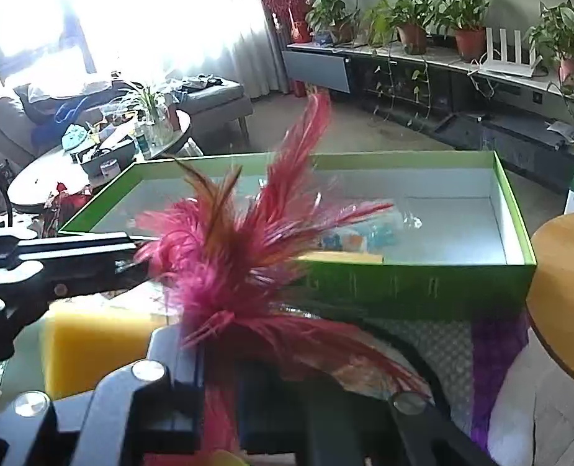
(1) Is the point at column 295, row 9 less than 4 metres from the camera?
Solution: Yes
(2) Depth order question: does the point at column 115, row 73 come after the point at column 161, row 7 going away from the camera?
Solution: No
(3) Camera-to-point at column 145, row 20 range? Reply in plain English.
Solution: 2.24 metres or so.
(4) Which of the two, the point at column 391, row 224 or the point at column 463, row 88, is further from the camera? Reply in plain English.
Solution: The point at column 463, row 88 is deeper.
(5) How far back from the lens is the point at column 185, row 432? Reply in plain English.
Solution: Roughly 0.07 metres from the viewpoint.
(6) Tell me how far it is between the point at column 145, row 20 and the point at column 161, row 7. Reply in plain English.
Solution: 0.15 metres or so.
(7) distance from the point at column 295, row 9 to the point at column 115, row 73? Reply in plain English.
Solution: About 1.23 metres apart.
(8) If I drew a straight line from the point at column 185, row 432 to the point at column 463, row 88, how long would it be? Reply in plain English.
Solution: ~1.76 metres
